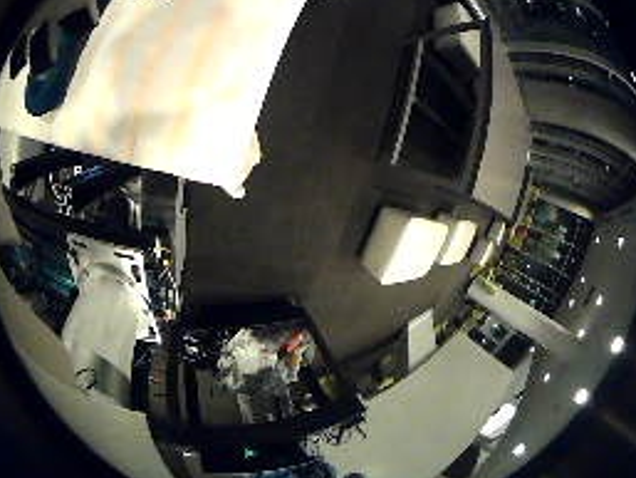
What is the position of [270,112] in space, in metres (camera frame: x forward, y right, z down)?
(0.723, -0.225, -0.577)

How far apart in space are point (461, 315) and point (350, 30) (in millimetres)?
5305

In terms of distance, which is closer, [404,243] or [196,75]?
[196,75]

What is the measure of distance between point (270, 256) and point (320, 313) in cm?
73.7

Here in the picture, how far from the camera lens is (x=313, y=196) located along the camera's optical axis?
1.02 m

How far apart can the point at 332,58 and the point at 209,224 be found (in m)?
1.09

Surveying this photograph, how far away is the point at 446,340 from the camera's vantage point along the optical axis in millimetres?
3658

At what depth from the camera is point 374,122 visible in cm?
97.8

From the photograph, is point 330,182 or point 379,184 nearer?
point 330,182

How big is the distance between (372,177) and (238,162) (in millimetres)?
1078

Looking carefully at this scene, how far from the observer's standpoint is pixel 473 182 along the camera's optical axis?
0.69m

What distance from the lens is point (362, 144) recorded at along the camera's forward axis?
1012 mm

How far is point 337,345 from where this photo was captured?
76.70 inches

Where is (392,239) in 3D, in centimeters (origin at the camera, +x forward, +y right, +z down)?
(116.6, 47.6, 1.2)

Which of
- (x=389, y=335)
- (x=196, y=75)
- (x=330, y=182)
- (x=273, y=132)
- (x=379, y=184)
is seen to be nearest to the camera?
(x=196, y=75)

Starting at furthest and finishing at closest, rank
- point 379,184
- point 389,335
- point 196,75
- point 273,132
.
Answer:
point 389,335 → point 379,184 → point 273,132 → point 196,75

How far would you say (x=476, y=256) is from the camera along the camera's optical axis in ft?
8.58

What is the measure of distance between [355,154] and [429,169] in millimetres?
920

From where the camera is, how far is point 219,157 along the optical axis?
0.706ft

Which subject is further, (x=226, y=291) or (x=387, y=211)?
(x=387, y=211)

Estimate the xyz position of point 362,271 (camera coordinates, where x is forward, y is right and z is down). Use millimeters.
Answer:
(1525, 360, 269)

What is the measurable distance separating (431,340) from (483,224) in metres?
2.36

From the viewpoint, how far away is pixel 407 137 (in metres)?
1.19
